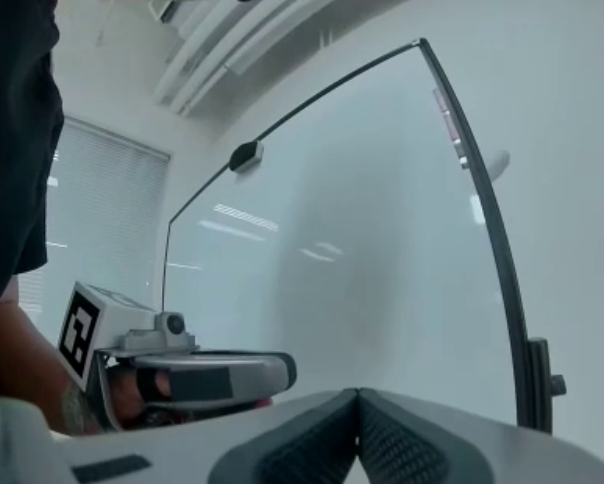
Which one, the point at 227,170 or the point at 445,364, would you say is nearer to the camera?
the point at 445,364

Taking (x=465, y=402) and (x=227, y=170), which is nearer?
(x=465, y=402)

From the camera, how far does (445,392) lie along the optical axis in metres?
0.220

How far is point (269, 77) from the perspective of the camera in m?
1.607

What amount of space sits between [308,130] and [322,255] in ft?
1.008

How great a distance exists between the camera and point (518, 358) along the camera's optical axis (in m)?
0.170

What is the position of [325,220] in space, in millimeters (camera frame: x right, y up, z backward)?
(41, 38, -426)

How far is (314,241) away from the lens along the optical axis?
432 millimetres

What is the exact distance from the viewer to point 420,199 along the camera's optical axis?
12.20 inches

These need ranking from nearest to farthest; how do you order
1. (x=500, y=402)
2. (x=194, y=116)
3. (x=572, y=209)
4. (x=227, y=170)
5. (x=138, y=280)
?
(x=500, y=402) → (x=572, y=209) → (x=227, y=170) → (x=138, y=280) → (x=194, y=116)

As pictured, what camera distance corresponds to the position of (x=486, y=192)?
0.244m

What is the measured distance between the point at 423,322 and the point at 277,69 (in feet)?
6.248

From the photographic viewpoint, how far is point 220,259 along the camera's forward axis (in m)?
0.670

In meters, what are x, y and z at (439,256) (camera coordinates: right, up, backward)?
(0.178, -0.016, -0.272)

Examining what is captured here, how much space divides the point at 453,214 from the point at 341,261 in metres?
0.188

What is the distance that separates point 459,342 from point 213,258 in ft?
2.201

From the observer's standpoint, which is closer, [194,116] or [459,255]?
[459,255]

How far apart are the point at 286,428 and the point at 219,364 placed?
80mm

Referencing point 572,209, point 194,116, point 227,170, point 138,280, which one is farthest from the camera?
point 194,116

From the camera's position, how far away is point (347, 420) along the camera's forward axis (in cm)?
8.4

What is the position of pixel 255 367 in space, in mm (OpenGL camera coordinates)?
(-31, -74, -131)

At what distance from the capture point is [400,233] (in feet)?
1.050

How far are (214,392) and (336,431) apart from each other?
3.17 inches
